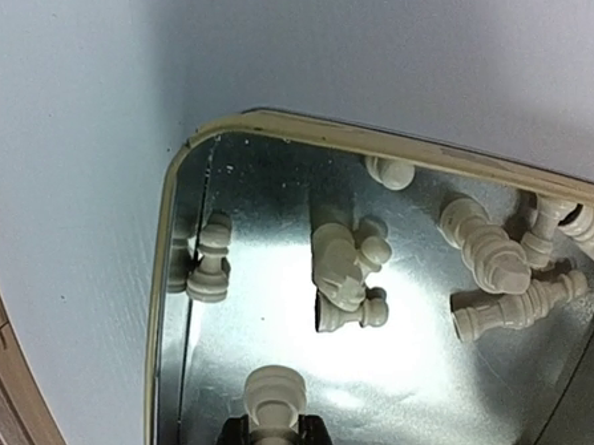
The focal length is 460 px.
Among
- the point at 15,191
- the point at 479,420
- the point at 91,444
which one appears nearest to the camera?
the point at 15,191

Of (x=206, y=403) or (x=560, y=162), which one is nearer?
(x=560, y=162)

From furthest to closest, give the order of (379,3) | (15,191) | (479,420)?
(479,420)
(15,191)
(379,3)

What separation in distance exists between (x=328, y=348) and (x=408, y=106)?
0.104 m

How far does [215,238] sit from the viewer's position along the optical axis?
164mm

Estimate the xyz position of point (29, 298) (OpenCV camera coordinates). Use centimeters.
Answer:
(-12.8, 3.8, 19.3)

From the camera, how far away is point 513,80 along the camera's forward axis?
0.508ft

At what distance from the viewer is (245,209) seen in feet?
0.563

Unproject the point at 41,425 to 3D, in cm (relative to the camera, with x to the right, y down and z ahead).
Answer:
(-13.6, 11.2, 20.4)

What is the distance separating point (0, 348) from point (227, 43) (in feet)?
0.588

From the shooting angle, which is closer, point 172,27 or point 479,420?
point 172,27

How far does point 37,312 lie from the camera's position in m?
0.195

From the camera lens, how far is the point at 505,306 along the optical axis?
16.6 centimetres

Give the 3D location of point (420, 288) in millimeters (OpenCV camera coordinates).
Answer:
(50, 27, 179)

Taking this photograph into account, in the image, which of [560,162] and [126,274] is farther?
[126,274]

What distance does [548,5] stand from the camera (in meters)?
0.145

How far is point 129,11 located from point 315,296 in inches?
5.14

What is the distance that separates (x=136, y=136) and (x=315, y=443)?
0.133m

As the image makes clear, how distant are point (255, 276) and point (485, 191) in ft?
0.314

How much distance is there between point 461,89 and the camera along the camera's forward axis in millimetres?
157

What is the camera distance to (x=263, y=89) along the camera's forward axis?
0.529 ft

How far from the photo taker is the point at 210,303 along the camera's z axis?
0.607 feet

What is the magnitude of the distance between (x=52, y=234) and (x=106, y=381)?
7.9cm
